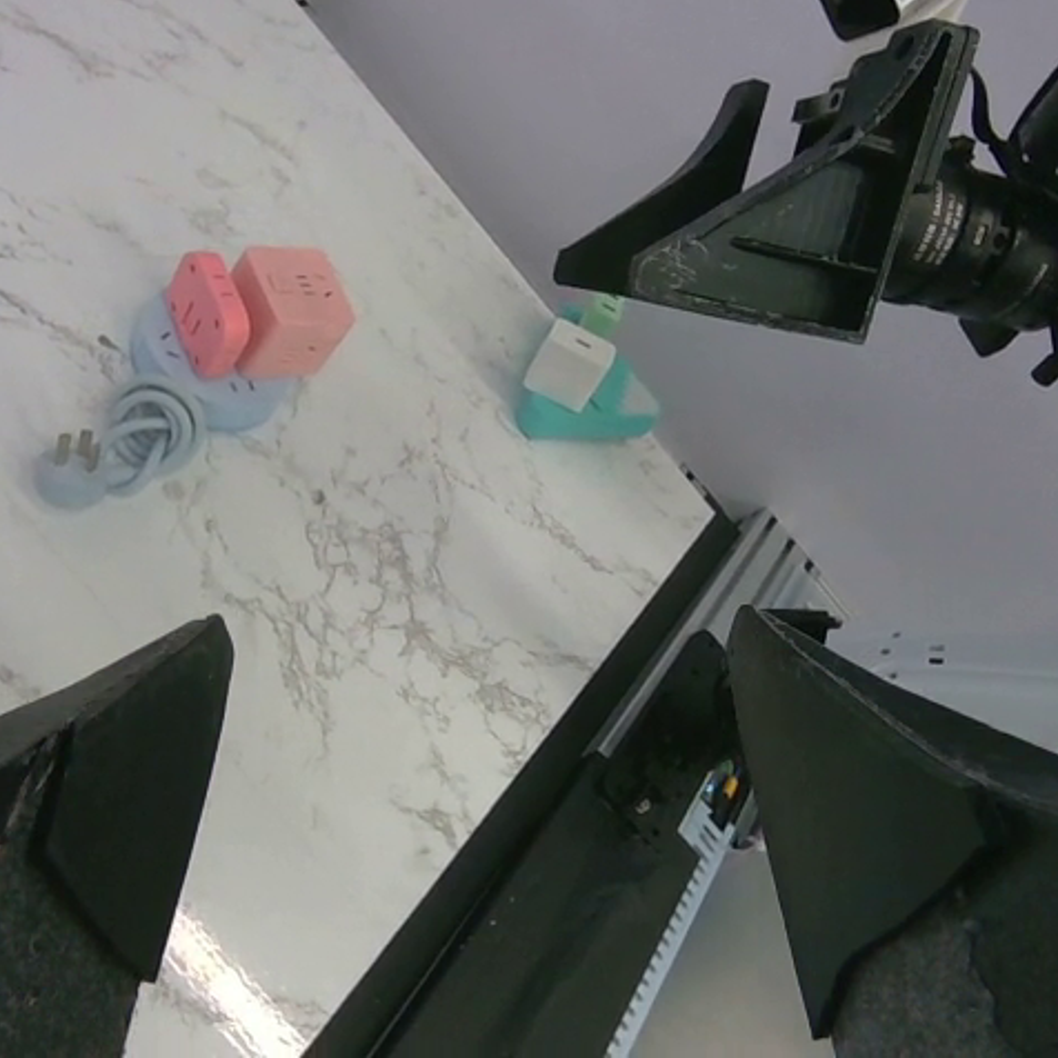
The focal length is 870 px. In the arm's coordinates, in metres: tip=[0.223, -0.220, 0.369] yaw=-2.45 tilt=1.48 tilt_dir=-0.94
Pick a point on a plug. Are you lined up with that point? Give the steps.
Plug: at (65, 470)
Spot straight below the gripper: (81, 926)
Error right in the picture ≈ -0.067 m
Error up in the picture ≈ 0.219 m
Picture right, in the arm's axes = (cos(yaw), sin(yaw)) = (cos(-2.45), sin(-2.45)) = (-0.770, -0.638)
Picture up, in the arm's axes = (-sin(yaw), cos(yaw)) = (0.638, -0.770)
Move = error right * picture right + error up * picture up = -0.067 * (-0.770, -0.638) + 0.219 * (0.638, -0.770) = (0.191, -0.126) m
New position = tip + move = (0.223, -0.220) + (0.191, -0.126) = (0.414, -0.346) m
Length of the move = sqrt(0.191^2 + (-0.126)^2) = 0.229 m
Lined up (within 0.02 m)? 0.229 >= 0.02, so no
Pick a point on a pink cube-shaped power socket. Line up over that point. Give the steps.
Pink cube-shaped power socket: at (287, 285)
Spot straight below the gripper: (81, 926)
Error right in the picture ≈ 0.017 m
Error up in the picture ≈ 0.350 m
Picture right, in the arm's axes = (cos(yaw), sin(yaw)) = (cos(-2.45), sin(-2.45)) = (-0.770, -0.638)
Picture up, in the arm's axes = (-sin(yaw), cos(yaw)) = (0.638, -0.770)
Move = error right * picture right + error up * picture up = 0.017 * (-0.770, -0.638) + 0.350 * (0.638, -0.770) = (0.210, -0.280) m
New position = tip + move = (0.223, -0.220) + (0.210, -0.280) = (0.433, -0.500) m
Length of the move = sqrt(0.210^2 + (-0.280)^2) = 0.350 m
Lined up already (within 0.02 m)? 0.350 >= 0.02, so no
